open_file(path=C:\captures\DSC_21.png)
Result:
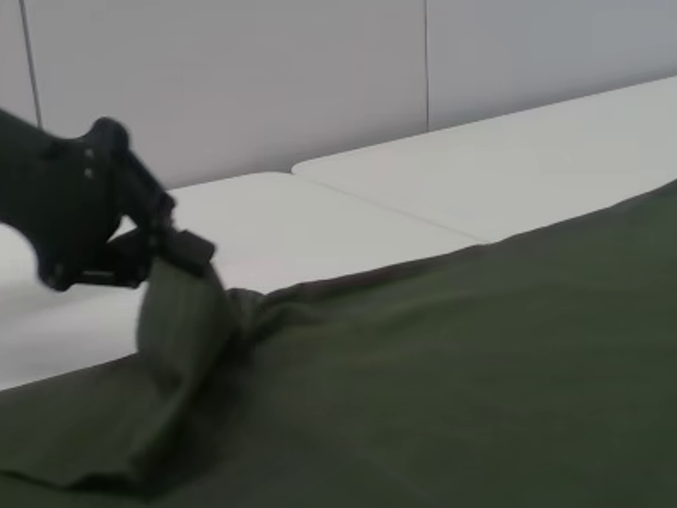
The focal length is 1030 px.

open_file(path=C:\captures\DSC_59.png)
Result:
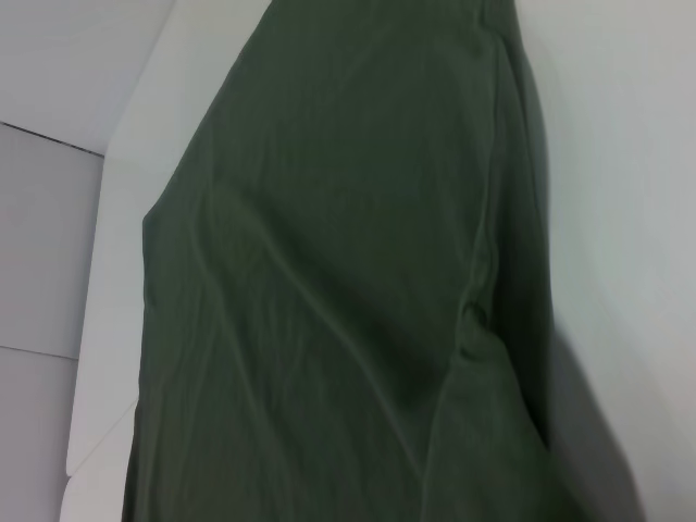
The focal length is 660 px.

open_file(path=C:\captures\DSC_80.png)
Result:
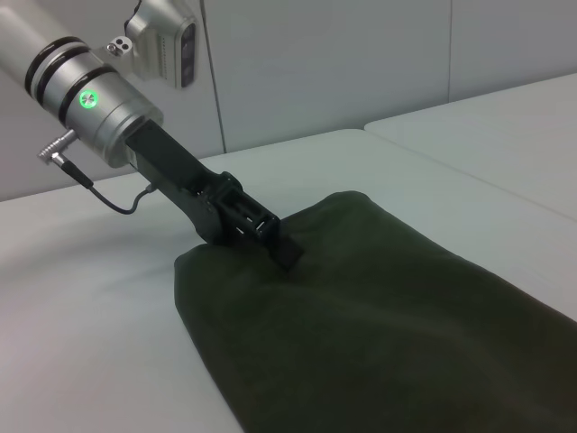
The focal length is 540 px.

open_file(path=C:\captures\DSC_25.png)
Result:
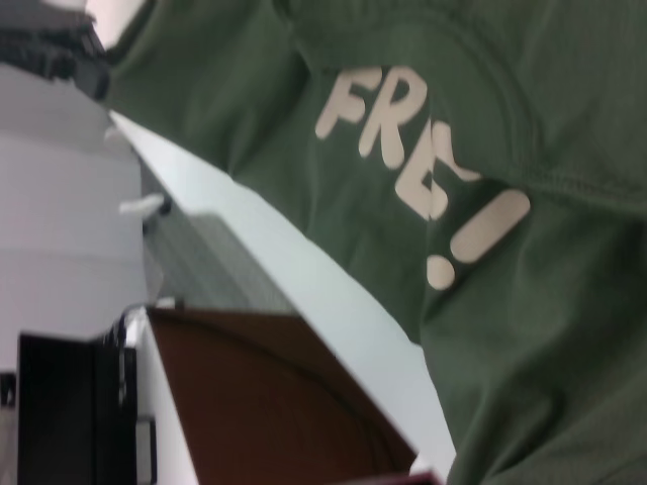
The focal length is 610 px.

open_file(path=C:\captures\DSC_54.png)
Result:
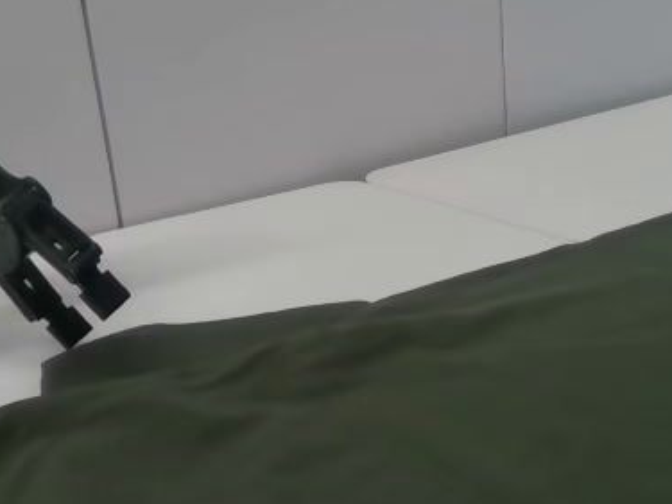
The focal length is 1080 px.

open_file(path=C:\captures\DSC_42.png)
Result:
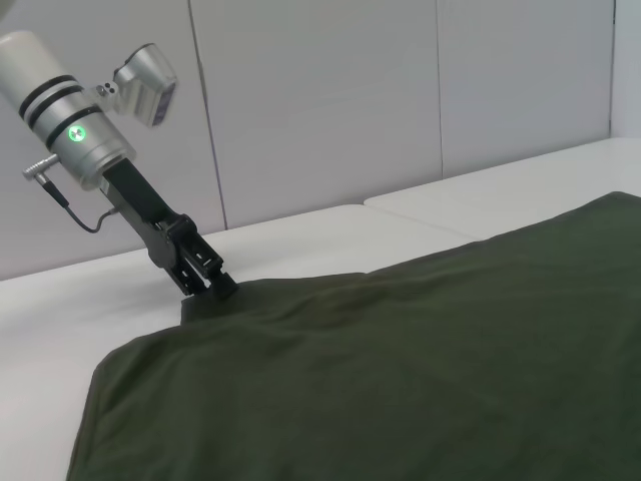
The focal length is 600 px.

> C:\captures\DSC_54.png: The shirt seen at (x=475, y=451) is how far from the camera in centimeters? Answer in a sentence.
The distance between the lens and the shirt seen at (x=475, y=451) is 42.5 cm.
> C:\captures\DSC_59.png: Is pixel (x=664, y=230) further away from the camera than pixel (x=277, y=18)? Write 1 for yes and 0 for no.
0
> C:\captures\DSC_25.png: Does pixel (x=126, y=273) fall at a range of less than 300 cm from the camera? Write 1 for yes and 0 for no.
1
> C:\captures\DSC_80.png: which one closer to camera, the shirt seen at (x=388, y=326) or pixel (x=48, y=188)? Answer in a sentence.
Comparing the shirt seen at (x=388, y=326) with pixel (x=48, y=188), the nearer to the camera is the shirt seen at (x=388, y=326).
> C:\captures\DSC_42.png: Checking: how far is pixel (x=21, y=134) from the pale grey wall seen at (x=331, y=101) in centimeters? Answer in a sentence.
The pale grey wall seen at (x=331, y=101) lies at a distance from pixel (x=21, y=134) of about 40.6 cm.
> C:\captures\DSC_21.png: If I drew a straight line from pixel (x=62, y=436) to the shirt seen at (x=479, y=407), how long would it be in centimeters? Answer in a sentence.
Measured point to point, pixel (x=62, y=436) and the shirt seen at (x=479, y=407) are 18.0 cm apart.
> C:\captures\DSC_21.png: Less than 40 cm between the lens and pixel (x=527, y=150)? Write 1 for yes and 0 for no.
0
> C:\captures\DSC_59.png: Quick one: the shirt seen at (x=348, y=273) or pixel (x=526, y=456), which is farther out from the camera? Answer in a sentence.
Seen from the camera, of pixel (x=526, y=456) and the shirt seen at (x=348, y=273) the further one is the shirt seen at (x=348, y=273).
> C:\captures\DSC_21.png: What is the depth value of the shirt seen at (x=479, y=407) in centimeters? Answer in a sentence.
The shirt seen at (x=479, y=407) sits 45.6 cm from the camera.
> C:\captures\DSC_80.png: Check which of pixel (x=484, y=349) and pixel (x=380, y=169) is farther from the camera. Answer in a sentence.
For pixel (x=484, y=349) versus pixel (x=380, y=169), the deeper object is pixel (x=380, y=169).
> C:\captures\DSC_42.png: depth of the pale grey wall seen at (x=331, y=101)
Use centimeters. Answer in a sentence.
The distance from the camera to the pale grey wall seen at (x=331, y=101) is 88.0 cm.
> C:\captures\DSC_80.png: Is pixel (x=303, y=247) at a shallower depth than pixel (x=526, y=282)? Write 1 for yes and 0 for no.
0
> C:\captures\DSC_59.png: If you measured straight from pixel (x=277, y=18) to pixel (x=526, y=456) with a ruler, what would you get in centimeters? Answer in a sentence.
The distance of pixel (x=277, y=18) from pixel (x=526, y=456) is about 45.0 cm.
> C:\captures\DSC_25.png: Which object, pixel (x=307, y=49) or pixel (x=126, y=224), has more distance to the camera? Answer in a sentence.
Of the pair pixel (x=307, y=49) and pixel (x=126, y=224), the one farther out is pixel (x=126, y=224).
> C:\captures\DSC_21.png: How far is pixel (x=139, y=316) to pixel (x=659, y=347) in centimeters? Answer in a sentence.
From pixel (x=139, y=316) to pixel (x=659, y=347) it is 24.6 cm.
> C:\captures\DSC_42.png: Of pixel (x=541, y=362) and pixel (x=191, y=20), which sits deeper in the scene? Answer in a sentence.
Between pixel (x=541, y=362) and pixel (x=191, y=20), the greater distance from the camera belongs to pixel (x=191, y=20).
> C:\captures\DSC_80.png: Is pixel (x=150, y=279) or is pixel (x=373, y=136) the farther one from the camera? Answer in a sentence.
Out of pixel (x=150, y=279) and pixel (x=373, y=136), the one further from the camera is pixel (x=373, y=136).
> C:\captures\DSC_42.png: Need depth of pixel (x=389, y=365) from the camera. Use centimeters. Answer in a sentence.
The estimated depth of pixel (x=389, y=365) from the camera is 41.8 cm.
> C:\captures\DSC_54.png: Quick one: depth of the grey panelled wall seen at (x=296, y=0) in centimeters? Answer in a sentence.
The range from the camera to the grey panelled wall seen at (x=296, y=0) is 87.9 cm.
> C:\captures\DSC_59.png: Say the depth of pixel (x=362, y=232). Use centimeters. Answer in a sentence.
From the lens, pixel (x=362, y=232) is about 35.2 cm away.
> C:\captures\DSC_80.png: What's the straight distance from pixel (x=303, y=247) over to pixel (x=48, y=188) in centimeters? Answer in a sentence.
Measured point to point, pixel (x=303, y=247) and pixel (x=48, y=188) are 40.2 cm apart.
